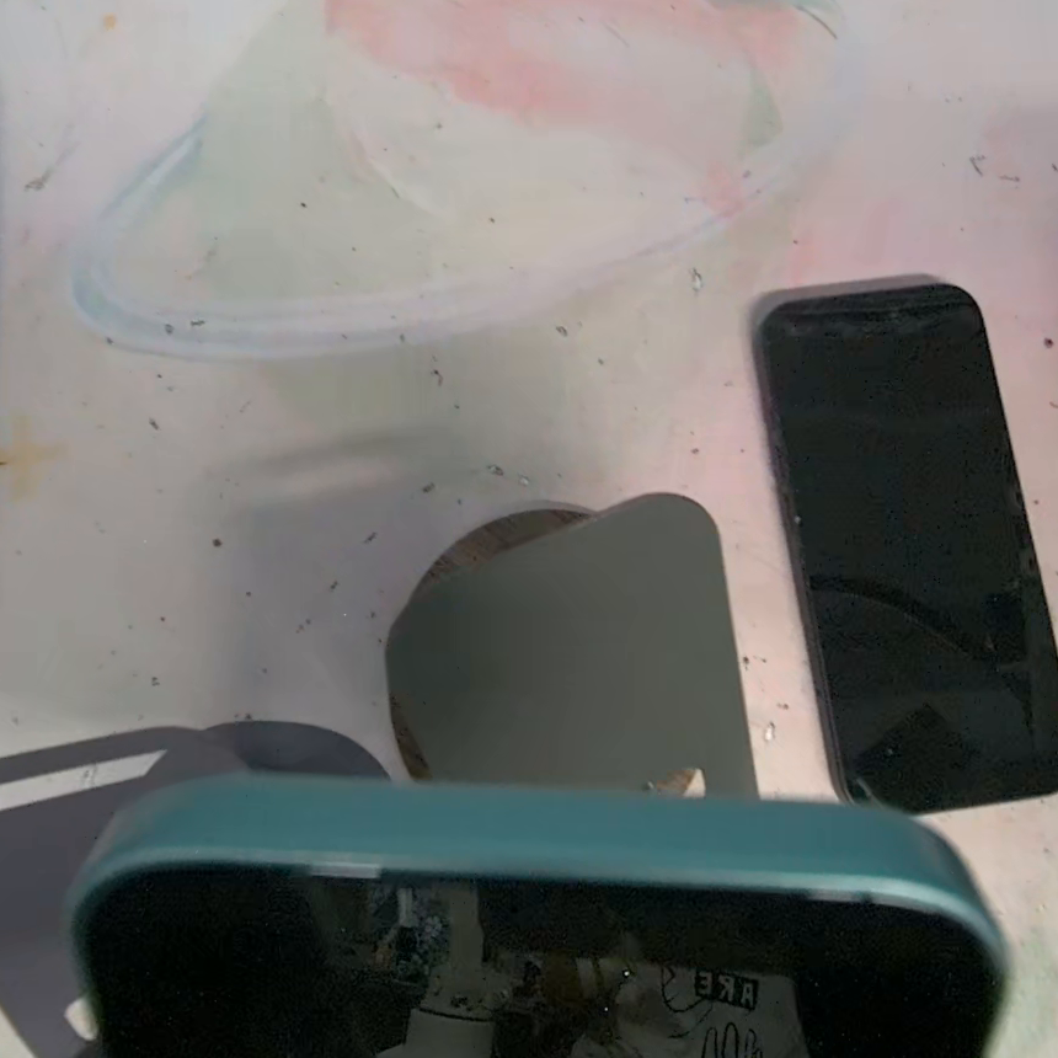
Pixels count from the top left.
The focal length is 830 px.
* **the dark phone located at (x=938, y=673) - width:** 74mm
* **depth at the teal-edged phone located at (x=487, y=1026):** 68mm
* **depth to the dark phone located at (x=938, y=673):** 243mm
